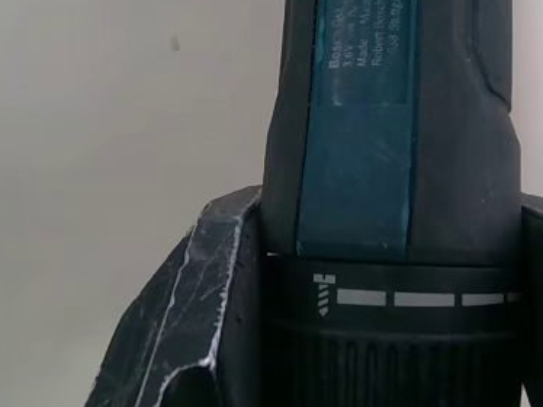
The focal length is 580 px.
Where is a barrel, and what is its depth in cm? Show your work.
Position in the image: (401, 86)
Edges: (268, 142), (516, 139)
Size in the image = √((516 − 268)² + (142 − 139)²) = 248 px
Physical size ≈ 3.3 cm
Depth = focal length × physical size / size in the image = 580 × 3.3 / 248 = 7.7 cm
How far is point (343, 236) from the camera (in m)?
0.072
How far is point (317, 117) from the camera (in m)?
0.075
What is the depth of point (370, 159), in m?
0.073
